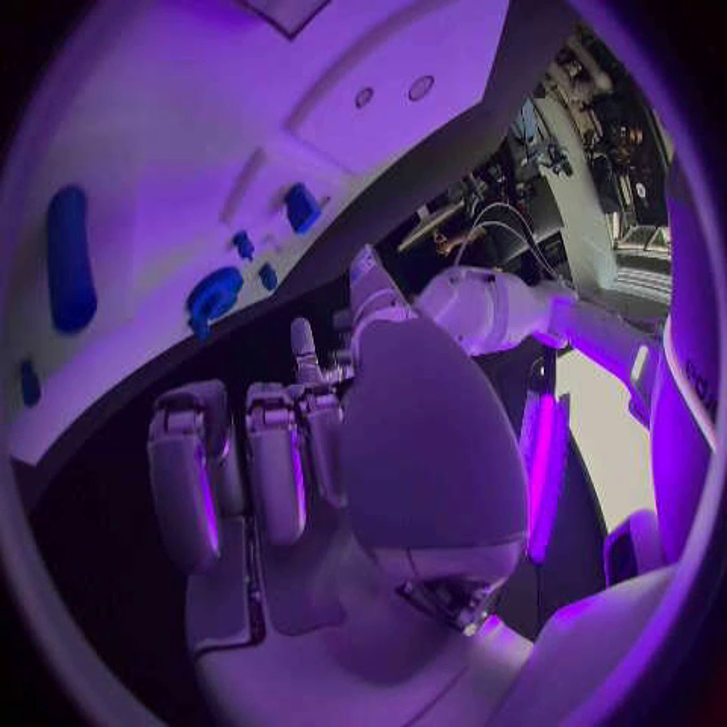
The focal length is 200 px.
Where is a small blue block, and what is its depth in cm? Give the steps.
Pixel: (302, 208)
Edges: (289, 219), (313, 195)
Apparent size = √((313 - 289)² + (219 - 195)²) = 34 px
Physical size ≈ 2.4 cm
Distance from the camera = focal length × physical size / apparent size = 200 × 2.4 / 34 = 14.1 cm
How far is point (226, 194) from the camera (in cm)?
9.5
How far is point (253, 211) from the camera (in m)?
0.122
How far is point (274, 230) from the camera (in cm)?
17.8
